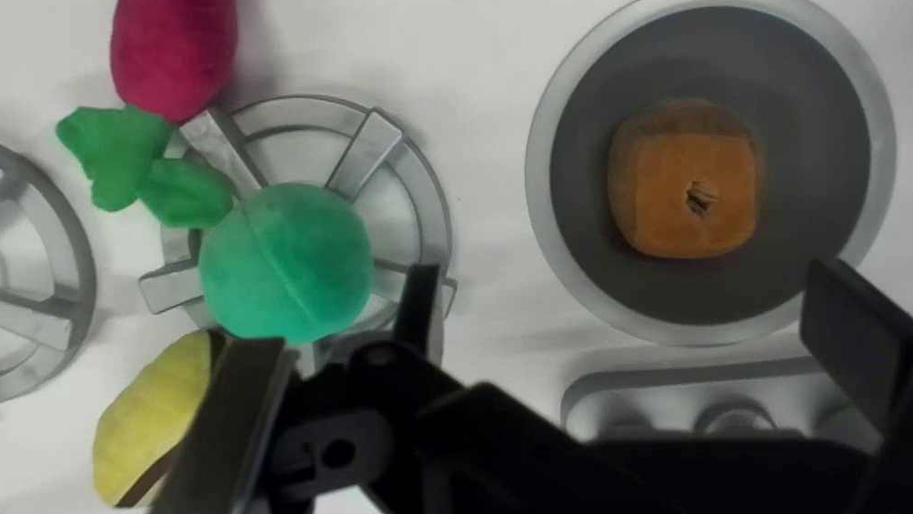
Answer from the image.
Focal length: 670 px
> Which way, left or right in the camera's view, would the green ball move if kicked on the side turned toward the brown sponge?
left
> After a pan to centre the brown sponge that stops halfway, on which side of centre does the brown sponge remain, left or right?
right
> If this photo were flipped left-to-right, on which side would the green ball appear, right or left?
right
